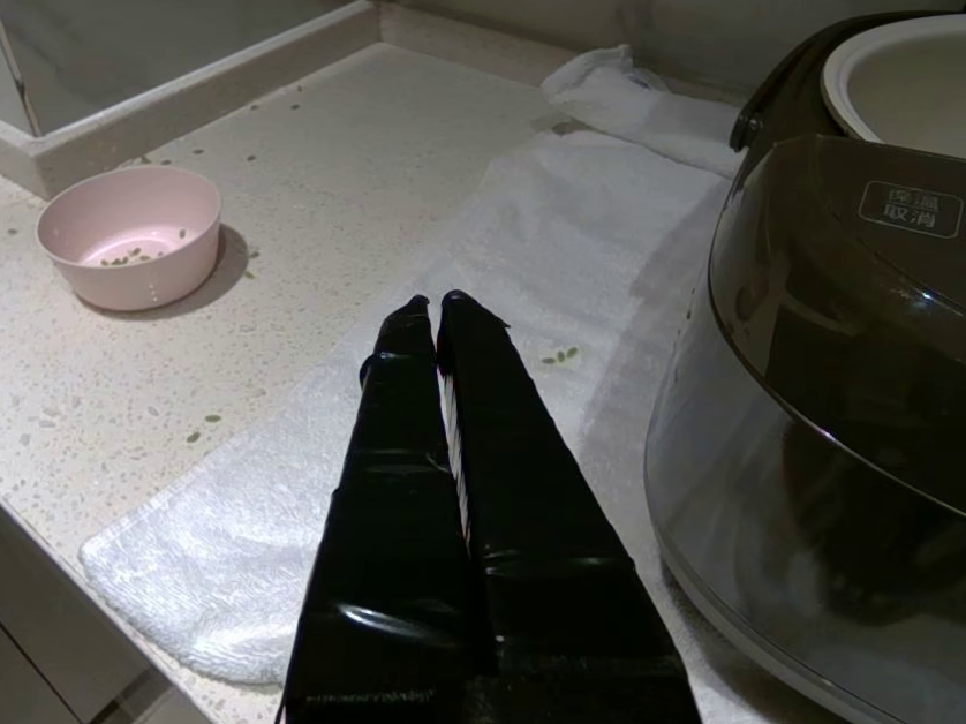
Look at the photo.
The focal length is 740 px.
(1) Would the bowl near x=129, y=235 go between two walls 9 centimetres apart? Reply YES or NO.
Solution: NO.
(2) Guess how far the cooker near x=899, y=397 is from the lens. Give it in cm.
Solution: 17.4 centimetres.
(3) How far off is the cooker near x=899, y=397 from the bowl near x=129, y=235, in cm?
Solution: 48.5 centimetres.
